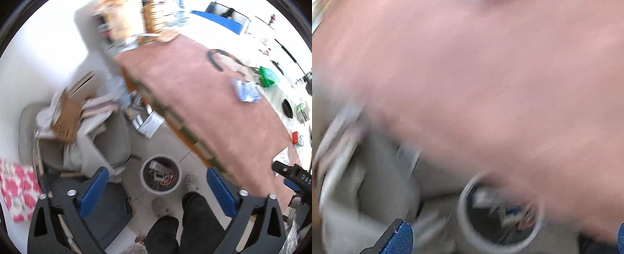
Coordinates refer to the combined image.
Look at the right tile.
camera range to the surface at x=546, y=121 (cm)	20.4
camera range to the surface at x=392, y=113 (cm)	28.3
camera range to the surface at x=453, y=215 (cm)	99.7
camera range to the surface at x=356, y=93 (cm)	32.1
camera range to the surface at x=346, y=203 (cm)	62.9
